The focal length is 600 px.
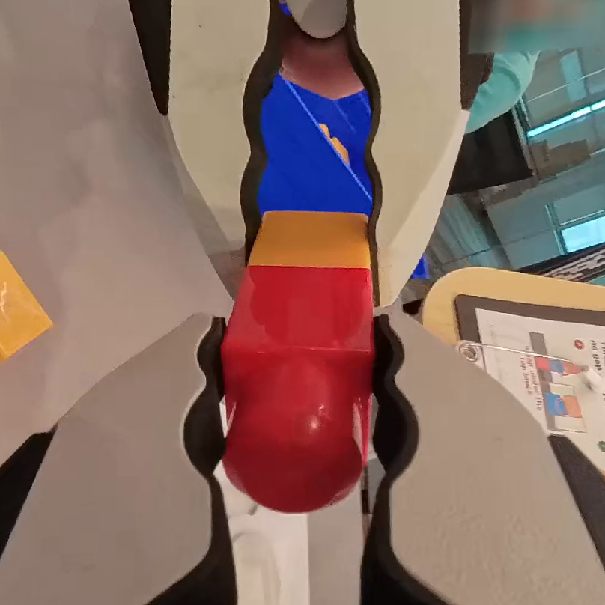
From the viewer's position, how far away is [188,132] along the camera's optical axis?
167mm

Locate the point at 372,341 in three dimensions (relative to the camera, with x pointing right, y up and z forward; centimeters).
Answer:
(1.4, -0.9, 12.2)

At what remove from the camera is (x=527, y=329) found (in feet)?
1.163

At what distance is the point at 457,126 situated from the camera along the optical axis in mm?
162

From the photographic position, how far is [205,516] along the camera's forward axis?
77 millimetres

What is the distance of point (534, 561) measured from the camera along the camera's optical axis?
0.235 ft

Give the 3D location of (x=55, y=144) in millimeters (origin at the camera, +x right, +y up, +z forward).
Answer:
(-140, 86, 350)

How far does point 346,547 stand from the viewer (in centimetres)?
51.0

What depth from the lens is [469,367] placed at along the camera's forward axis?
0.361 ft

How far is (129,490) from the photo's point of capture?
0.081m

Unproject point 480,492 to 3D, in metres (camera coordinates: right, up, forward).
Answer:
(0.025, -0.027, 0.082)

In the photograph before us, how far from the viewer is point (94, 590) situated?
0.067m
